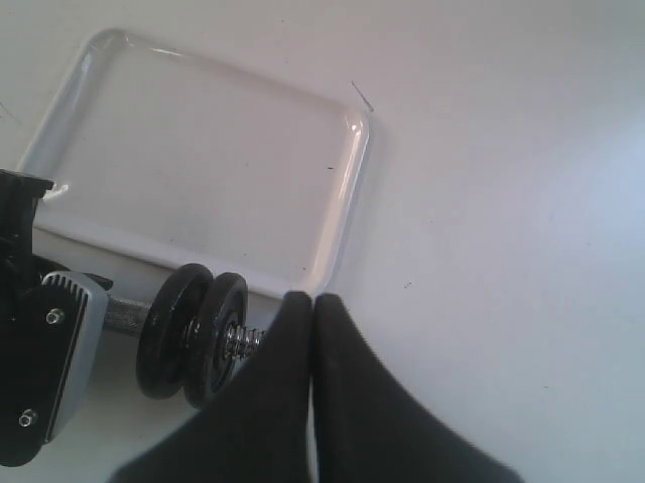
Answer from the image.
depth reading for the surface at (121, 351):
42 centimeters
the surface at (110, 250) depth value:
44 centimeters
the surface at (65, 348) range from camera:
26 centimeters
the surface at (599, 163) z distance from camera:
55 centimeters
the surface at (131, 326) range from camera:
38 centimeters
